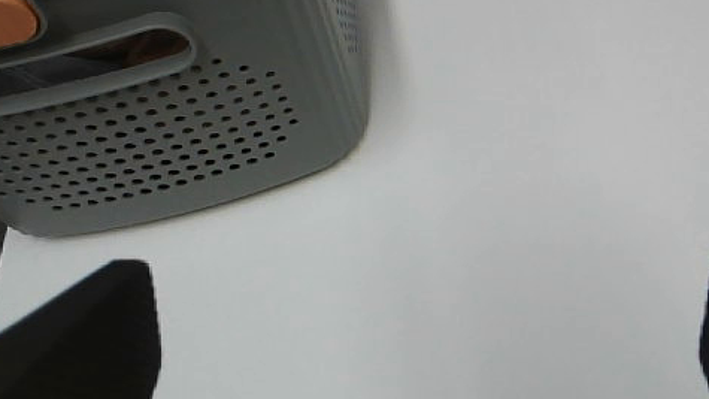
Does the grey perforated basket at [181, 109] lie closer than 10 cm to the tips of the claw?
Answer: nope
